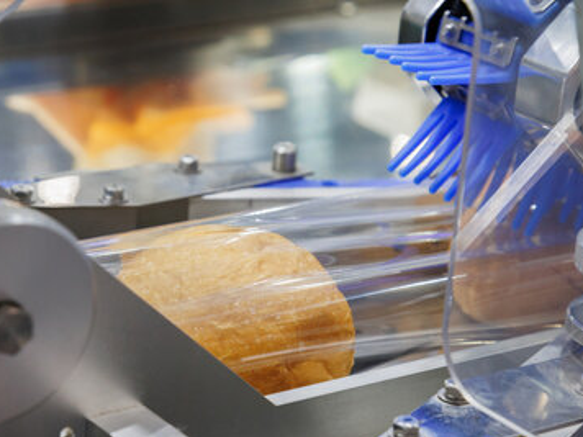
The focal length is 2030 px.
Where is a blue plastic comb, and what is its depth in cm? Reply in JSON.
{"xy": [438, 63], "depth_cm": 116.3}
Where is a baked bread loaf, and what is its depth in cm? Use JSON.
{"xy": [248, 303], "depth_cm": 112.8}
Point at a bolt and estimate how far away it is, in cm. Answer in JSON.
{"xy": [7, 328], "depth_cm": 89.0}
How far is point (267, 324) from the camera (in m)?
1.125
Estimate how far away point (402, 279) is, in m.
1.201
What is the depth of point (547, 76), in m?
1.036
